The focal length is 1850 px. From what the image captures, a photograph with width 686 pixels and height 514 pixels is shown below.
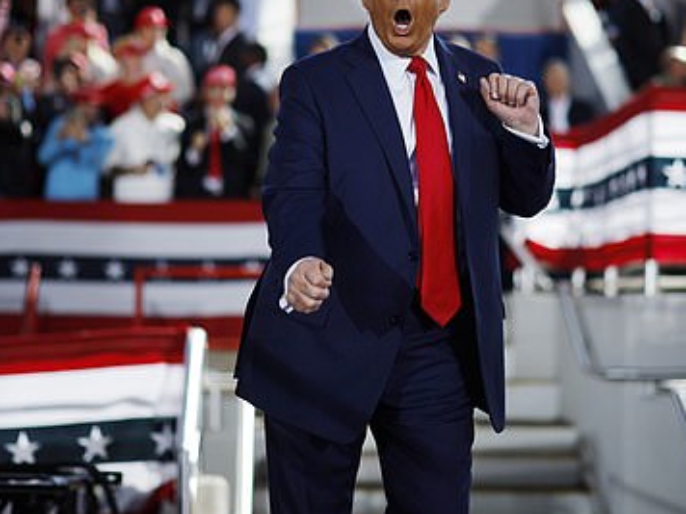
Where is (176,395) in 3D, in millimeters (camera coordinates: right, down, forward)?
(-736, 613, 8191)

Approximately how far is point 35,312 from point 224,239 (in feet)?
4.12

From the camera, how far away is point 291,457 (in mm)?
4038

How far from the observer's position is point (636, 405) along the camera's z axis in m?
9.00

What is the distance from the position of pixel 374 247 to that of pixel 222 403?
557 centimetres

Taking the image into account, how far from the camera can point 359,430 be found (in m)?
3.97

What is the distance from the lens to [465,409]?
4.06m

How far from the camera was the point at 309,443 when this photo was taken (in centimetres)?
402

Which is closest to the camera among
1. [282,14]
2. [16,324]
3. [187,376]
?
[187,376]

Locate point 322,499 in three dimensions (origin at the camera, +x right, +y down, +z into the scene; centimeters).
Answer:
(-4, 53, 403)

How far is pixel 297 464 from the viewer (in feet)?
13.2

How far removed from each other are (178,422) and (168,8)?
742 cm

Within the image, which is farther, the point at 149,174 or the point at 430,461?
the point at 149,174

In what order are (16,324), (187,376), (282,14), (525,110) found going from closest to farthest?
(525,110) < (187,376) < (16,324) < (282,14)

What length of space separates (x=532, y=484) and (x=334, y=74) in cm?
573

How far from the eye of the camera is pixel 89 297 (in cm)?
1170

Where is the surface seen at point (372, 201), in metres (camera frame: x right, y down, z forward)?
(0.06, -0.12, 4.00)

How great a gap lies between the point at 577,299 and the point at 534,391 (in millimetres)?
573

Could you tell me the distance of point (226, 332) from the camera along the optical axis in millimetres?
11491

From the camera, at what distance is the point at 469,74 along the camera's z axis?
4.19 m

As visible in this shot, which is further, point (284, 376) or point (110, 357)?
point (110, 357)

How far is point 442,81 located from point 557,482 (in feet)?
18.7

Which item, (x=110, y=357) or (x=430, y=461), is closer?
(x=430, y=461)
